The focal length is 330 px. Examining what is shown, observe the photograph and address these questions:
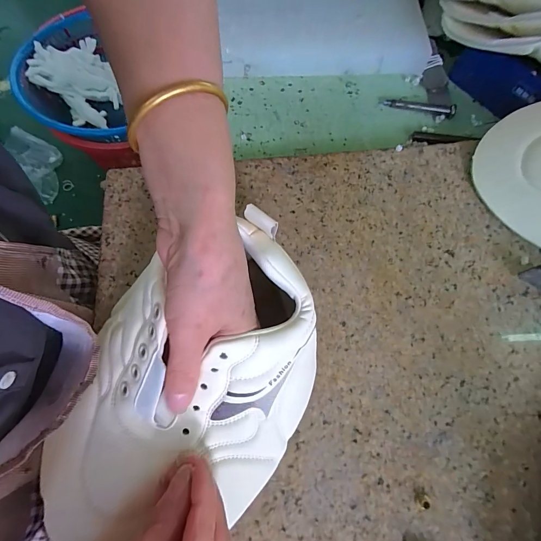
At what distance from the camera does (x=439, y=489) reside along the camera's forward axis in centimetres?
22.5

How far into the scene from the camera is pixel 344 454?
233mm

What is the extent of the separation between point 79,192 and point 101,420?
3.848ft

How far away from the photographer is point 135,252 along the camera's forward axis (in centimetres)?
28.6

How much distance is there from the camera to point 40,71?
0.916m

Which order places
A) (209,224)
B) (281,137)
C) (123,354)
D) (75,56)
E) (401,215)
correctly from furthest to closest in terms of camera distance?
(75,56) > (281,137) > (401,215) > (123,354) > (209,224)

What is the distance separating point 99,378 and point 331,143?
12.13 inches

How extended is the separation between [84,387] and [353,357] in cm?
19.4

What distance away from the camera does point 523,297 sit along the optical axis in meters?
0.272

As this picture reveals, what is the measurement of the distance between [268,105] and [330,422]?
0.327 metres

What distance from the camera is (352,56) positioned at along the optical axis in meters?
0.377

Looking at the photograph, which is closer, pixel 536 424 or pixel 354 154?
pixel 536 424

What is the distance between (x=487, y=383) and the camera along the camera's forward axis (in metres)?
0.250

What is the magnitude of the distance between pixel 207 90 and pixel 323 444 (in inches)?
9.36

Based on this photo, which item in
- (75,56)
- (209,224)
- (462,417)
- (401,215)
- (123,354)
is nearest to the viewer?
(209,224)

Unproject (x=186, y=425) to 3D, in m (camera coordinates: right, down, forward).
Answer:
(-0.053, 0.097, 0.207)

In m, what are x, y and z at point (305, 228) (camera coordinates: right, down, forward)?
(0.032, -0.038, 0.295)

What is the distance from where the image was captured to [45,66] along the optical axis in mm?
936

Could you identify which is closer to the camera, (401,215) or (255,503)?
(255,503)

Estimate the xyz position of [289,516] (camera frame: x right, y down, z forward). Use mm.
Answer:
(13, 165, 220)

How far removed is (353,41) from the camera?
1.236 ft

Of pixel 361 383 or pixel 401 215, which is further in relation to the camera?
pixel 401 215

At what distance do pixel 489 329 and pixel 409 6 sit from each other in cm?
37.3
